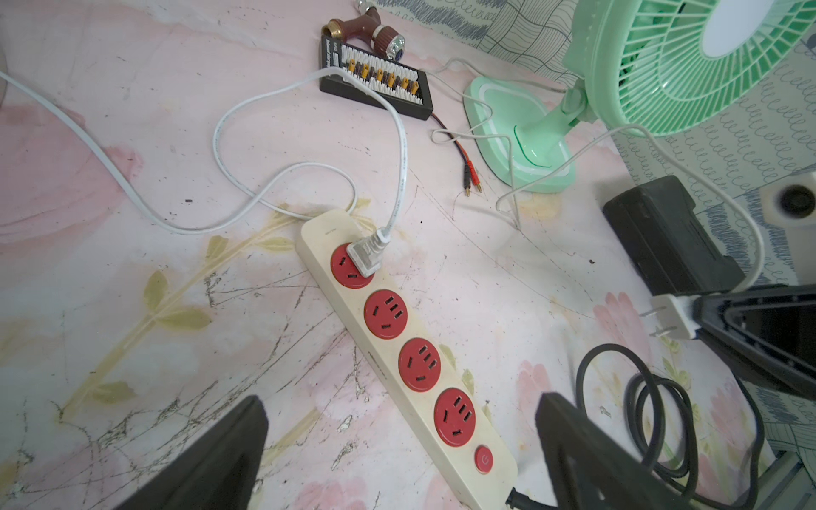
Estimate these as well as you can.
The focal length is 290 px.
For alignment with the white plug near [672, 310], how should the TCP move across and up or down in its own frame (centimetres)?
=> right: 17.6 centimetres / down: 3.0 centimetres
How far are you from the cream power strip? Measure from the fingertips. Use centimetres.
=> about 15.8 centimetres
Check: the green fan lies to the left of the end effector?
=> no
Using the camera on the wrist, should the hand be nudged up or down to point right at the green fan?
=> up
